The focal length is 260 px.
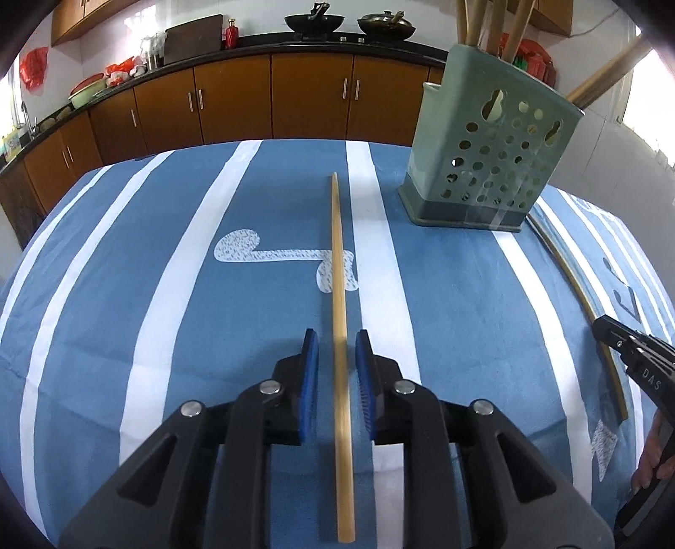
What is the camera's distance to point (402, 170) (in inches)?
10.19

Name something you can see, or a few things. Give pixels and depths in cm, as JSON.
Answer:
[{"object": "green chopstick holder", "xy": [485, 161], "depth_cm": 15.3}, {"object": "striped tablecloth", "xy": [127, 296], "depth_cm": 13.5}]

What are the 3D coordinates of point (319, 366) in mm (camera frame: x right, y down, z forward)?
(-8, 45, 123)

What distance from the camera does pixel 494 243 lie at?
0.20m

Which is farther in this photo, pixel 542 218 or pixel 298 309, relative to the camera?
pixel 542 218

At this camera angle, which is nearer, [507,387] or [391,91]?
[507,387]

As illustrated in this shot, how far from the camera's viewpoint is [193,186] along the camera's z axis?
0.22m

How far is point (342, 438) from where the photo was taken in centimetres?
9.9

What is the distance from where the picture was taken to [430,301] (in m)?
0.15

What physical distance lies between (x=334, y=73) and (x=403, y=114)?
0.41 m

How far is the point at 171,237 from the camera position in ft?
0.57

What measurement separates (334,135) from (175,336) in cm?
131.4

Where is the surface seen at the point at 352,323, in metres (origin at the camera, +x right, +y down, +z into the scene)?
(0.009, 0.026, 0.140)

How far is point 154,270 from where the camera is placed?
15.2cm

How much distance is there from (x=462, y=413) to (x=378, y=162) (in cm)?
25.9

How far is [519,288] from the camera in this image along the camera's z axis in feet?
0.54

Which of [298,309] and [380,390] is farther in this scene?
[298,309]

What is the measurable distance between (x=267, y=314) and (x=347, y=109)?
1.27 metres
